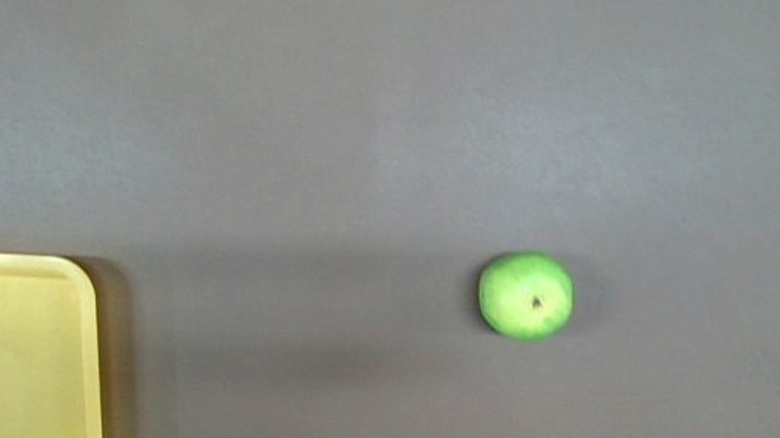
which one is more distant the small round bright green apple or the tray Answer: tray
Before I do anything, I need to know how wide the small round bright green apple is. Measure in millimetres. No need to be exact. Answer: 75
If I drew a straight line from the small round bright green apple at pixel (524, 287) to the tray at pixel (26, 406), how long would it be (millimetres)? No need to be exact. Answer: 495
